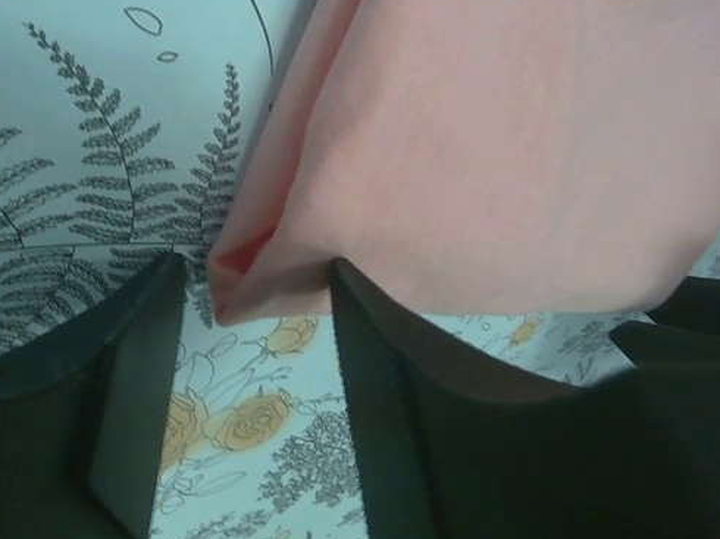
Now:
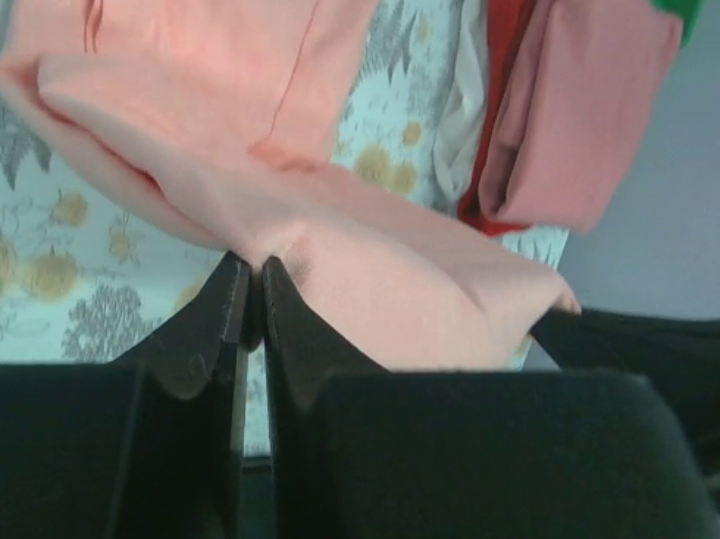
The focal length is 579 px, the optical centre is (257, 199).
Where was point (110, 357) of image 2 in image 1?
[319, 484]
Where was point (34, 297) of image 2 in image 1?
[228, 450]
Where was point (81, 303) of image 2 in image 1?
[290, 440]
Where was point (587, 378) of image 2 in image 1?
on the gripper
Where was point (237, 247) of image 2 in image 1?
moved
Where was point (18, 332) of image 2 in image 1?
[204, 490]
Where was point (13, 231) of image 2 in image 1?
[207, 381]
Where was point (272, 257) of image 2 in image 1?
moved
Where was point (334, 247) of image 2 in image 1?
moved
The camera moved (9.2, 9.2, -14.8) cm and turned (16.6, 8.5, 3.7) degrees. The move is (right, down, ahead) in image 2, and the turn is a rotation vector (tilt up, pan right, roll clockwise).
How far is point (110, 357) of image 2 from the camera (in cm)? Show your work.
Match in image 1: (319, 484)
Lens distortion: small
Without the rotation = (319, 484) rotated by (-16.6, -8.5, -3.7) degrees = (265, 728)
Parallax in y = 728 - 357 = 371 px
Pixels from centre = 728 - 199 = 529 px
Depth = (focal length · move down - pixels from centre · move ahead) / parallax = (579 · 9.2 - 529 · (-14.8)) / 371 = (5326.8 - (-7829.2)) / 371 = 13156 / 371 = 35.5 cm
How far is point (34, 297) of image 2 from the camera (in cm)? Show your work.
Match in image 1: (228, 450)
Lens distortion: small
Without the rotation = (228, 450) rotated by (-16.6, -8.5, -3.7) degrees = (152, 698)
Parallax in y = 698 - 297 = 401 px
Pixels from centre = 698 - 199 = 499 px
Depth = (focal length · move down - pixels from centre · move ahead) / parallax = (579 · 9.2 - 499 · (-14.8)) / 401 = (5326.8 - (-7385.2)) / 401 = 12712 / 401 = 31.7 cm
